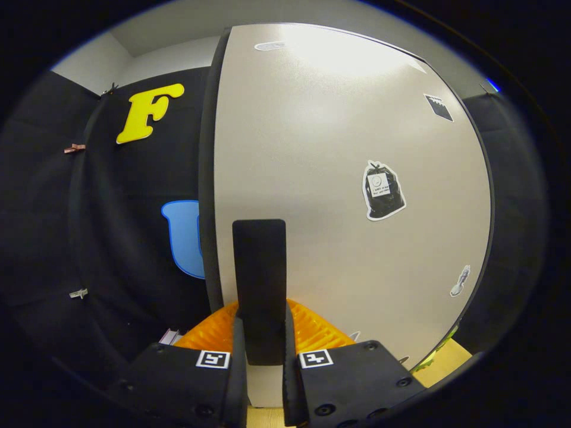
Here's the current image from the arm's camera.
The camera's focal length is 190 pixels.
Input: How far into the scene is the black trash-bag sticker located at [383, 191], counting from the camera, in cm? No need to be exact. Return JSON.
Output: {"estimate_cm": 15}
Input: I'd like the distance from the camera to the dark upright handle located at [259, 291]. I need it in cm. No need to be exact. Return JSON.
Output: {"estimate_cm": 11}
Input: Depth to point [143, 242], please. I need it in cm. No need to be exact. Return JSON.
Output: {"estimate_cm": 54}
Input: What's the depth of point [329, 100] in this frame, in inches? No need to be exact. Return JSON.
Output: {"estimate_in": 6}
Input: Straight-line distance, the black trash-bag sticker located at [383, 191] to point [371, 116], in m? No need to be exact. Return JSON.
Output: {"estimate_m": 0.08}
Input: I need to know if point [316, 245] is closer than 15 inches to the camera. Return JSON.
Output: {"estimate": true}
